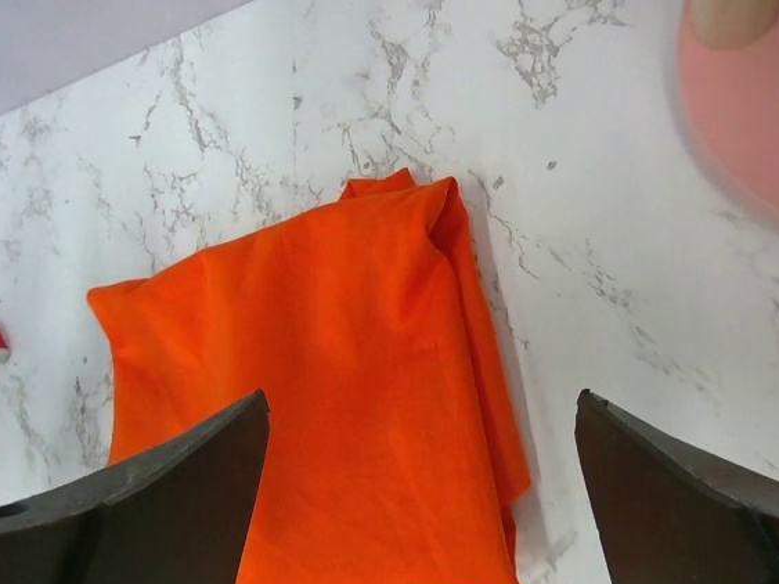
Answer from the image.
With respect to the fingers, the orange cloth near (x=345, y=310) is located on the left.
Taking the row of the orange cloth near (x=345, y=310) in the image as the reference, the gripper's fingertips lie below it.
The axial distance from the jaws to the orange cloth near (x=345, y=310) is 9.4 centimetres.
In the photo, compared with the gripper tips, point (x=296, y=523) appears lower.
